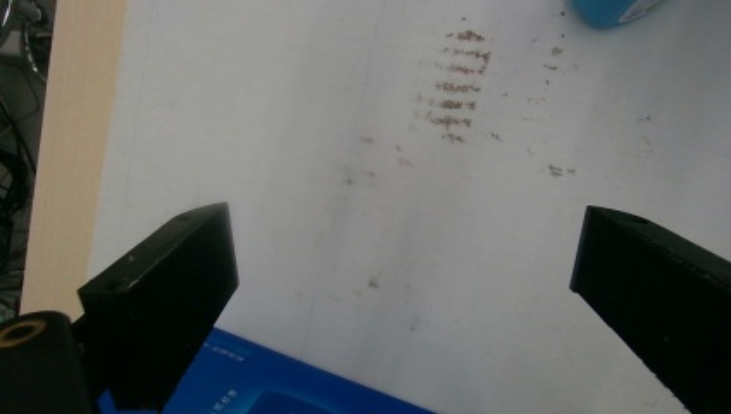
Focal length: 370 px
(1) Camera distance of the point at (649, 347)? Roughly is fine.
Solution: Around 72 millimeters
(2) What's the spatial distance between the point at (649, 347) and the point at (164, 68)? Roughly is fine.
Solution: Around 333 millimeters
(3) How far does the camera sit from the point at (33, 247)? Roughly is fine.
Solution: Around 359 millimeters
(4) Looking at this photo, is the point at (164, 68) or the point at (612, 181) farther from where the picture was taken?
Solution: The point at (164, 68)
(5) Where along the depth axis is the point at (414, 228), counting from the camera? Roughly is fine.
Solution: Around 259 millimeters
